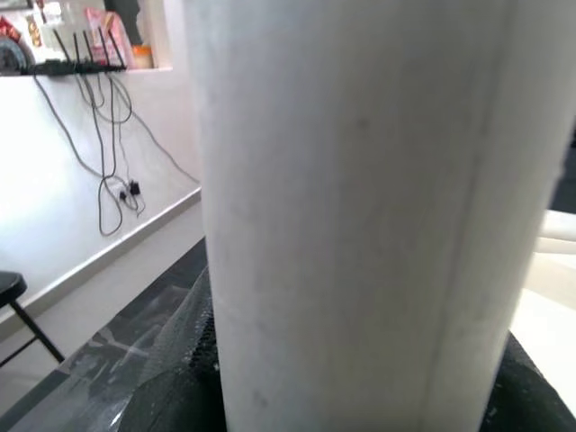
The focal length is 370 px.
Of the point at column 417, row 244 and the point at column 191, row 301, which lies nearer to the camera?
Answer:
That's the point at column 417, row 244.
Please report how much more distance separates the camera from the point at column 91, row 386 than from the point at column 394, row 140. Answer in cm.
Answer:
Around 16.9 cm, I think.
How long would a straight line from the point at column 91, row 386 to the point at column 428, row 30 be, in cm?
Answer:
approx 24.8 cm
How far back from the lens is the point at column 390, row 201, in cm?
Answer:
Estimated at 4.6 cm.
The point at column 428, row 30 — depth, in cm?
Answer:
It's roughly 3.9 cm from the lens.
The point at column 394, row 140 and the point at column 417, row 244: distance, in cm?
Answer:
The distance is about 1.4 cm.
